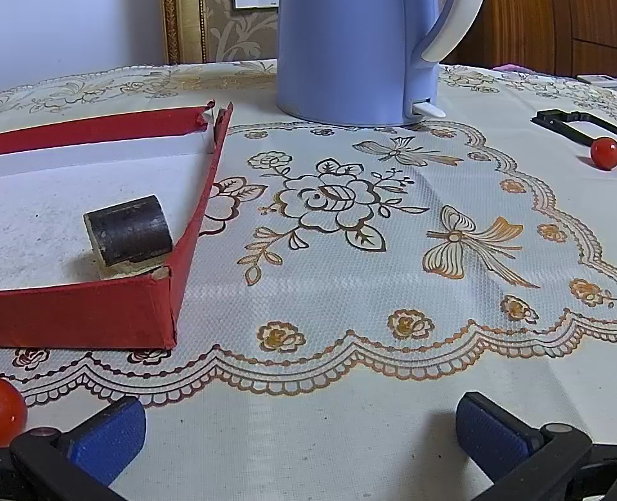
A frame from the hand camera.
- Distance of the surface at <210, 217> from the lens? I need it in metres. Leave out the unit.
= 0.259
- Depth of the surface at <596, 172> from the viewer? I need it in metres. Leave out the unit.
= 0.331
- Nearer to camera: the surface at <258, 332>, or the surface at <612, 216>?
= surface at <258, 332>
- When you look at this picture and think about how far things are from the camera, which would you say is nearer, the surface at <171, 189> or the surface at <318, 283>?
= surface at <318, 283>
